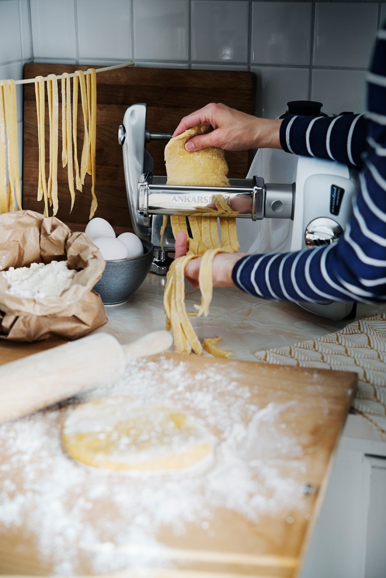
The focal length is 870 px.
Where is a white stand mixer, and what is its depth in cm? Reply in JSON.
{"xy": [259, 201], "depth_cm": 122.3}
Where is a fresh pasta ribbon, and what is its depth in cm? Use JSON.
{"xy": [176, 276], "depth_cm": 113.5}
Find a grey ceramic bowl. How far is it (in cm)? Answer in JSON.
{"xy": [124, 276], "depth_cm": 127.0}
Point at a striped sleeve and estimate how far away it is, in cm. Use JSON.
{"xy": [325, 137], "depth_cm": 118.8}
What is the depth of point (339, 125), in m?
1.18
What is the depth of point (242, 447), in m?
0.94
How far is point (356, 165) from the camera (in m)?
1.17
